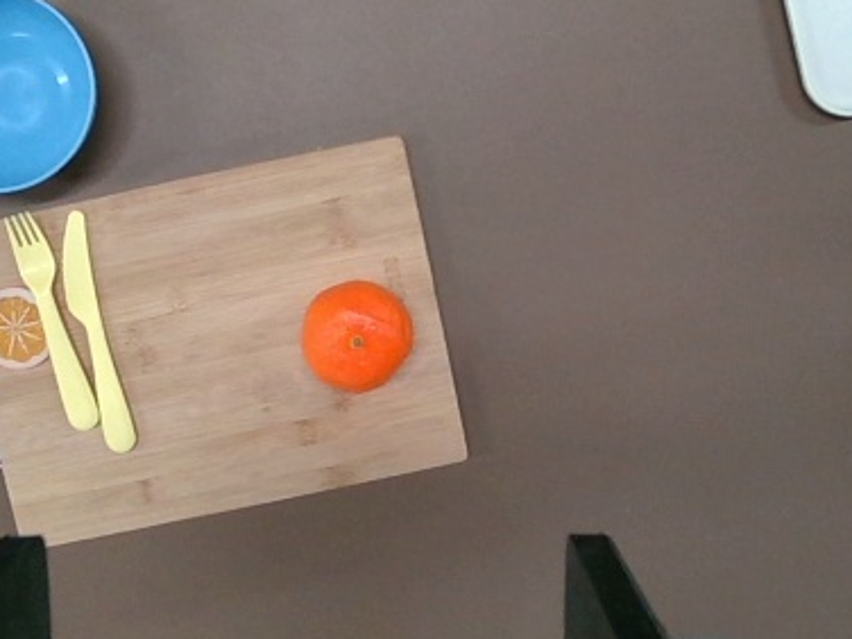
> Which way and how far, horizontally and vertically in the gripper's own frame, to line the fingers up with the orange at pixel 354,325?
Go 0.003 meters right and 0.039 meters down.
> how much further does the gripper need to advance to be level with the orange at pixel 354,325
0.399 meters or so.
